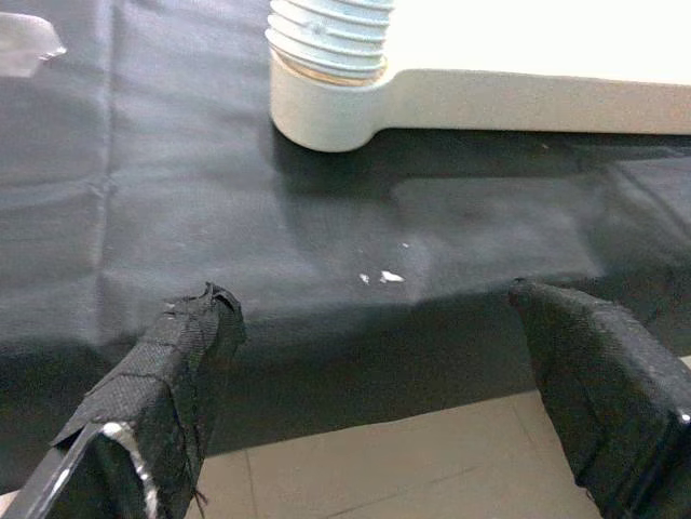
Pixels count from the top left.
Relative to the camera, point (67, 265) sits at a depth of 15cm.
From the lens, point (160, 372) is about 7cm away.
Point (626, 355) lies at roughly 7cm from the camera.
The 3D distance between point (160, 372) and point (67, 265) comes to 11cm.
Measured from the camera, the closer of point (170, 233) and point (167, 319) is point (167, 319).
